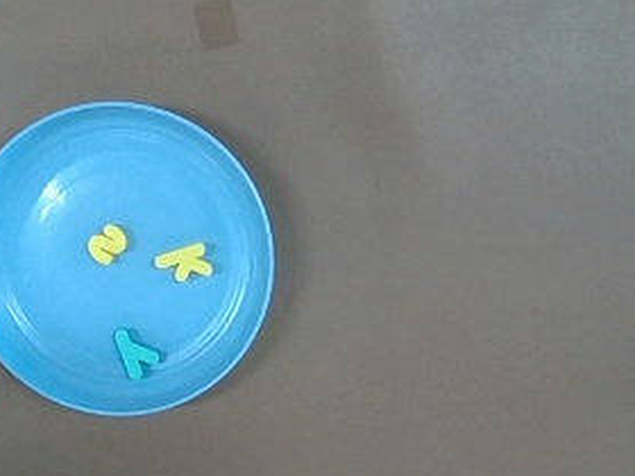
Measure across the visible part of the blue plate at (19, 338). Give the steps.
Physical size ≈ 19.8 cm
Opposite edges: (117, 103), (117, 415)
Size in pixels = 415 - 103 = 312 px
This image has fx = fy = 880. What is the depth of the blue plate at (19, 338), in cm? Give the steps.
Depth = focal length · physical size / size in pixels = 880 · 19.8 / 312 = 55.8 cm
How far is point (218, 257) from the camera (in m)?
0.566
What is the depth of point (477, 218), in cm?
56.2
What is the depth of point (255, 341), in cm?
57.8
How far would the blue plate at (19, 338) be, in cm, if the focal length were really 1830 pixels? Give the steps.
Depth = focal length · physical size / size in pixels = 1830 · 19.8 / 312 = 116.1 cm
